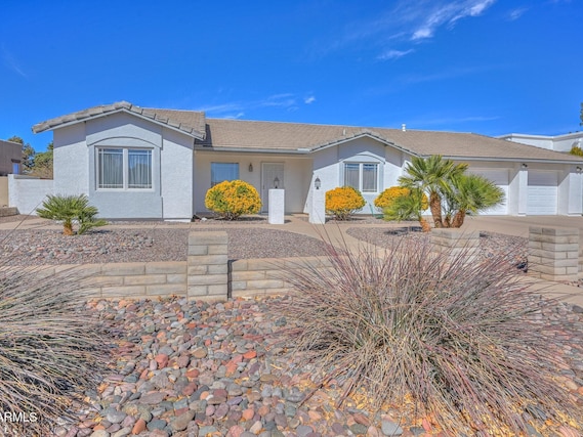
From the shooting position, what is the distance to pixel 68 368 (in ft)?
9.67

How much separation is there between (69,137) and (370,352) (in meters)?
15.1

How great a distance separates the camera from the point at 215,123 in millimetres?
21166

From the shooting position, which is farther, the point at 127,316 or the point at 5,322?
the point at 127,316

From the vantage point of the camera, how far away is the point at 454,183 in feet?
34.3

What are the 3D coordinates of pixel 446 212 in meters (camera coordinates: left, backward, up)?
(-4.48, -10.94, 0.18)

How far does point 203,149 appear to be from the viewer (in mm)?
16557

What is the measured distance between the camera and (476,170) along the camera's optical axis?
20141 mm

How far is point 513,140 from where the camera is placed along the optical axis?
27.4 metres

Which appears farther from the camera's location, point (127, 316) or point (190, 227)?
point (190, 227)

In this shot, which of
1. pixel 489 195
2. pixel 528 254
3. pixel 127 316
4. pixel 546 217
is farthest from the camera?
pixel 546 217

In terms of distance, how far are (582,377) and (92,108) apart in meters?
15.8

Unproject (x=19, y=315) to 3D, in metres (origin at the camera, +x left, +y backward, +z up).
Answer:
(2.14, -2.97, -0.77)

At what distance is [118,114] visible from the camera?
47.3 ft

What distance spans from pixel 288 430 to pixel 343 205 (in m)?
13.6

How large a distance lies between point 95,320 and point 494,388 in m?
3.55

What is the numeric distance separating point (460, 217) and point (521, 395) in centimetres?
838

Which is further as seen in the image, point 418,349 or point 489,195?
point 489,195

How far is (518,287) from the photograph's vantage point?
3.53m

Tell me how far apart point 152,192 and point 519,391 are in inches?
562

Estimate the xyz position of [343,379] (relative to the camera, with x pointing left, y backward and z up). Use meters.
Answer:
(-0.42, -3.03, -1.29)

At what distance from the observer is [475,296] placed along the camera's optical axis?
3.21m

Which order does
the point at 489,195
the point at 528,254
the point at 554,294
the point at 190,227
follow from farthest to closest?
the point at 190,227 → the point at 489,195 → the point at 528,254 → the point at 554,294
